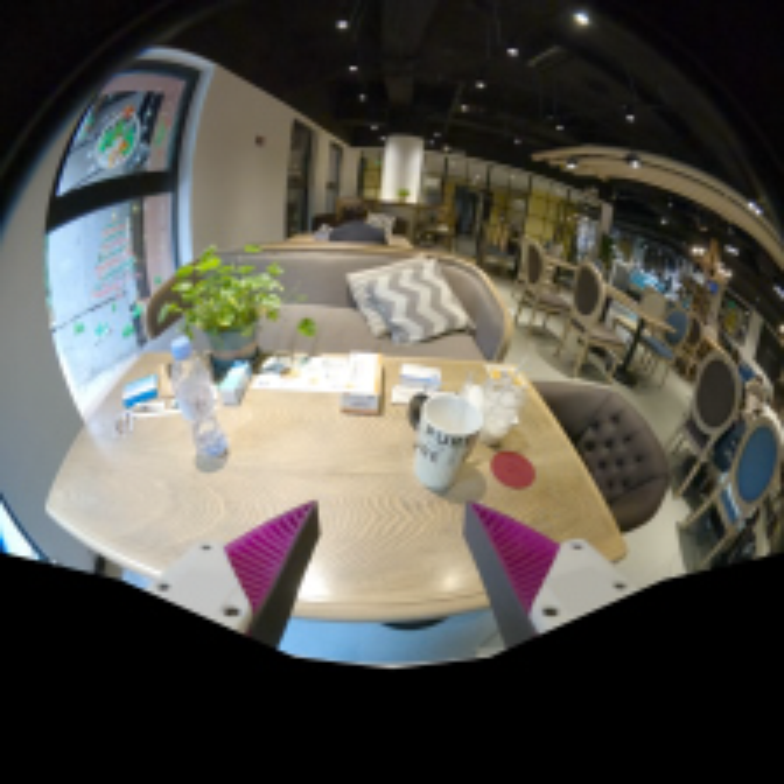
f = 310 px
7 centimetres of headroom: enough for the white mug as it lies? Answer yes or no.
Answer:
no
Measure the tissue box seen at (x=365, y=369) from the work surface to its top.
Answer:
It's 5.0 centimetres tall.
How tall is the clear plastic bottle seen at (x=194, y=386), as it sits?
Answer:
I'd say 20.7 centimetres.
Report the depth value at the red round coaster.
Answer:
About 52.0 centimetres from the camera.
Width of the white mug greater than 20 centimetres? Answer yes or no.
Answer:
no
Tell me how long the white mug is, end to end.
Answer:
Approximately 14.8 centimetres.
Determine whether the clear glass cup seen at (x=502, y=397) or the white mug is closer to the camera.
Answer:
The nearer one is the white mug.
